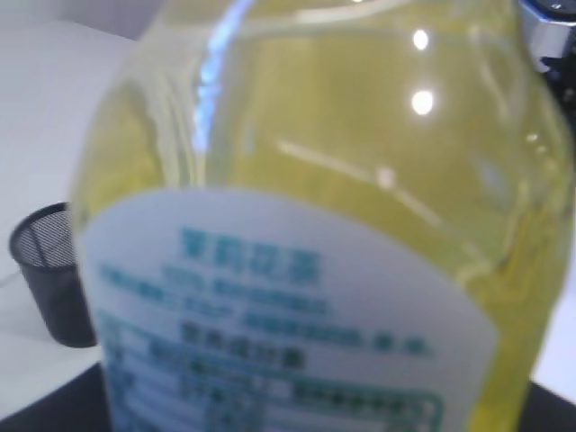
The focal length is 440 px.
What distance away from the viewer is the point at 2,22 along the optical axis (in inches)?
36.07

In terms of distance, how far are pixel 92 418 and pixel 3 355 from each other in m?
0.398

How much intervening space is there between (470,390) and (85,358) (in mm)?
392

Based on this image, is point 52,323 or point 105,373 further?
point 52,323

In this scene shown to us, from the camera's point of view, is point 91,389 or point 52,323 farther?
point 52,323

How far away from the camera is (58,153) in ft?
2.024

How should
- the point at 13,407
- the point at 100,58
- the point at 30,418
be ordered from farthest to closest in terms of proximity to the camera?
the point at 100,58, the point at 13,407, the point at 30,418

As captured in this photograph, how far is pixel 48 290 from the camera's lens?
35.3 cm

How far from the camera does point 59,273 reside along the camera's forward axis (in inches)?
13.67

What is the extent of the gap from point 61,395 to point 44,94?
0.793 metres

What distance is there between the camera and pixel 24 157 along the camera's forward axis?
23.59 inches

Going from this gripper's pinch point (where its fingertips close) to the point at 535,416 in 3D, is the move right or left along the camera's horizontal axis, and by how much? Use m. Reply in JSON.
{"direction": "right", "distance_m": 0.033}

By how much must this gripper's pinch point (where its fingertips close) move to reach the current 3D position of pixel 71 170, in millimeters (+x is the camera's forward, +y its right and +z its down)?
(469, -289, -72)

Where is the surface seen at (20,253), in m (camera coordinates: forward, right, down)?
(0.359, -0.215, 0.042)

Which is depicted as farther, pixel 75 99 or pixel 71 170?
pixel 75 99

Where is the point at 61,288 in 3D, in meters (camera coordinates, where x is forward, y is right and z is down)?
(0.356, -0.181, 0.070)

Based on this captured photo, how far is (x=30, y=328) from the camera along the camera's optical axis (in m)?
0.406

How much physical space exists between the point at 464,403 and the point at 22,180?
61.3 centimetres

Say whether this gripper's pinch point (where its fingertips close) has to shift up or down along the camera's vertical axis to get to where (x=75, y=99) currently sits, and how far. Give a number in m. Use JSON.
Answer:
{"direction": "up", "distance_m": 0.201}

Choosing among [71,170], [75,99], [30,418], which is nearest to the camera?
[30,418]

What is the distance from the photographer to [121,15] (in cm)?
113.1

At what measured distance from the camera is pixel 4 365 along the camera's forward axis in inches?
14.78

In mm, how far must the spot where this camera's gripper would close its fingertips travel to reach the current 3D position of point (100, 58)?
909

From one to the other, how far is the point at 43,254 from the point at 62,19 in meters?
0.865

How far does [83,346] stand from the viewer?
1.303 ft

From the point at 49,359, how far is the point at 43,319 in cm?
4.5

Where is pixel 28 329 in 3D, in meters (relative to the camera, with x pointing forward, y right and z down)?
(0.404, -0.235, 0.116)
